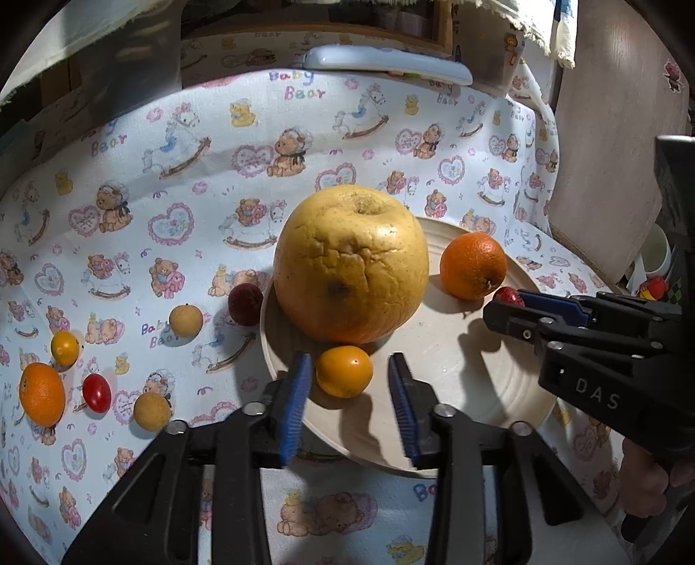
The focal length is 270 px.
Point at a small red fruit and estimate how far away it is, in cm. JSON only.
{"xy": [506, 295], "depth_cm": 14.4}
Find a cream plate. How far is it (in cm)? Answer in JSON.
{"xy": [469, 382], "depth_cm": 14.1}
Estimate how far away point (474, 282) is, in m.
0.161
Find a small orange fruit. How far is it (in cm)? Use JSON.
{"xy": [344, 370], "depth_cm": 12.2}
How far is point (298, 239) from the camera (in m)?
0.119
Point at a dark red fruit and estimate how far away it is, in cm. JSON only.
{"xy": [245, 304], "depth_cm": 15.9}
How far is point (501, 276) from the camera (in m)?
0.163
